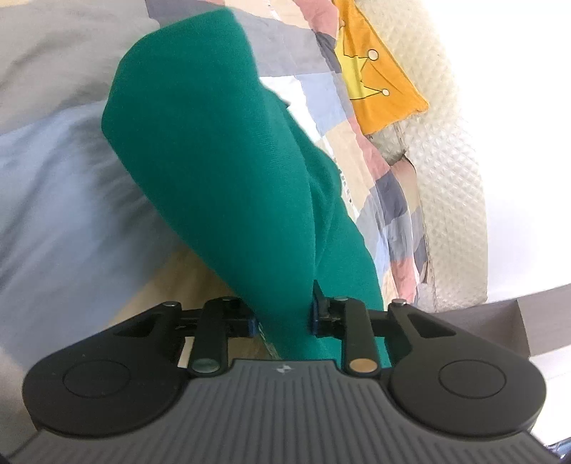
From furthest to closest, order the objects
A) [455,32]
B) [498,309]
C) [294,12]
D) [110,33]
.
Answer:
[498,309] → [455,32] → [294,12] → [110,33]

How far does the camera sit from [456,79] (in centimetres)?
92.5

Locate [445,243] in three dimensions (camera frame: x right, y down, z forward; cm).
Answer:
(86.4, 10.6, 127.5)

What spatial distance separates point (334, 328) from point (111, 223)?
0.179 m

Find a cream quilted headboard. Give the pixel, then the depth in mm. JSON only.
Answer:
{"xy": [453, 186], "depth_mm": 1147}

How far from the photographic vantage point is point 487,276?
49.72 inches

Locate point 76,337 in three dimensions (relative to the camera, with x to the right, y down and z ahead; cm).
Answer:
(-14.7, 7.9, 13.2)

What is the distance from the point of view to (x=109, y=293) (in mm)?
165

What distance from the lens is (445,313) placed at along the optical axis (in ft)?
4.832

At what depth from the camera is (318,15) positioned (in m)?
0.726

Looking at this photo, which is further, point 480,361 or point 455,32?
point 455,32

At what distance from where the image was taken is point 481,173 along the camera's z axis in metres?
1.074

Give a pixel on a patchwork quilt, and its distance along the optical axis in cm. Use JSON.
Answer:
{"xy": [331, 104], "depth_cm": 74.7}

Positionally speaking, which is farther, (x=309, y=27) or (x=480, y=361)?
(x=309, y=27)

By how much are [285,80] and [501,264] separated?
1.621 metres

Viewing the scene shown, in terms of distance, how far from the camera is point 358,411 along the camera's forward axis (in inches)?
1.78

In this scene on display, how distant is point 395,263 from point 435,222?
443 millimetres

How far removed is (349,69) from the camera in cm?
88.3

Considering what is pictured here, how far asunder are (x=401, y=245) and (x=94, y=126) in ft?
3.449

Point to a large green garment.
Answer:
(213, 171)
